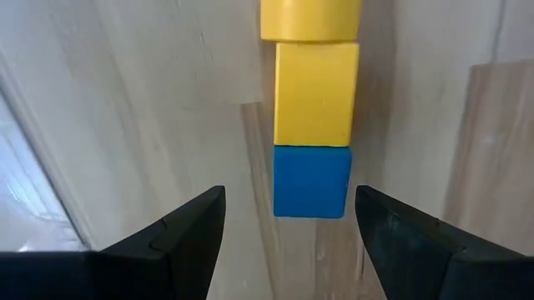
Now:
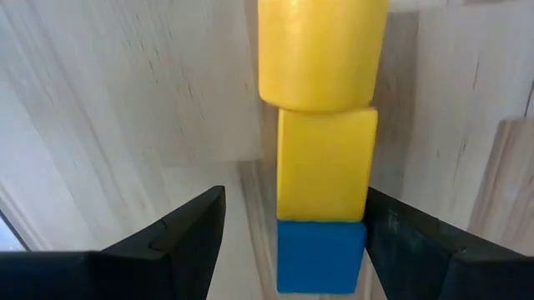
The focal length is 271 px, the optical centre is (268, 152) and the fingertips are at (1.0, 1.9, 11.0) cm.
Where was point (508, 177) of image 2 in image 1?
[483, 122]
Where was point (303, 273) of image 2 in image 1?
[296, 195]
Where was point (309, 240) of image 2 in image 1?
[302, 162]
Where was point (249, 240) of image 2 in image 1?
[251, 183]
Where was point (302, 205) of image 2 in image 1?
[295, 131]
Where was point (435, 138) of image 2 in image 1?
[415, 83]
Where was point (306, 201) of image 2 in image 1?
[299, 127]
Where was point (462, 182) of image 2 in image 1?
[443, 125]
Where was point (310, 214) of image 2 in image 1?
[303, 139]
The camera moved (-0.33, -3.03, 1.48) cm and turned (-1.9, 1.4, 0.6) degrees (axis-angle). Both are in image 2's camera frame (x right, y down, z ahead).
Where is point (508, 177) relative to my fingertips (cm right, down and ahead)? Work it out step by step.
In image 1: (483, 122)
Lens distortion: small
With the camera's turn undone = (483, 122) rotated by (1.9, -1.4, -0.6) degrees = (473, 111)
Disparity in y = 111 - 177 = -66 px
Pixels from centre = 111 - 152 = -41 px
Depth = (focal length * move down - pixels from centre * move ahead) / disparity = (271 * (-3.03) - (-41) * 1.48) / (-66) = (-821.13 - (-60.68)) / (-66) = -760.45 / (-66) = 11.5 cm
Right of the camera = (x - centre x) * depth / focal length = (508 - 268) * 11.5 / 271 = 10.2 cm
Down from the camera = (y - centre y) * depth / focal length = (177 - 152) * 11.5 / 271 = 1.1 cm
From the fingertips = (right, down, depth) - fingertips = (10.2, 1.1, 11.5) - (1.0, 1.9, 11.0) = (9.2, -0.8, 0.5) cm
Between the fingers? no
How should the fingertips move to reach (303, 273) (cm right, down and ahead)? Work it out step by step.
In image 1: (296, 195)
Lens distortion: small
With the camera's turn undone = (296, 195) rotated by (1.9, -1.4, -0.6) degrees = (290, 185)
Disparity in y = 185 - 273 = -88 px
Pixels from centre = 185 - 152 = 33 px
Depth = (focal length * move down - pixels from centre * move ahead) / disparity = (271 * (-3.03) - 33 * 1.48) / (-88) = (-821.13 - 48.84) / (-88) = -869.97 / (-88) = 9.9 cm
Right of the camera = (x - centre x) * depth / focal length = (303 - 268) * 9.9 / 271 = 1.3 cm
Down from the camera = (y - centre y) * depth / focal length = (273 - 152) * 9.9 / 271 = 4.4 cm
From the fingertips = (right, down, depth) - fingertips = (1.3, 4.4, 9.9) - (1.0, 1.9, 11.0) = (0.3, 2.5, -1.1) cm
Between the fingers? no
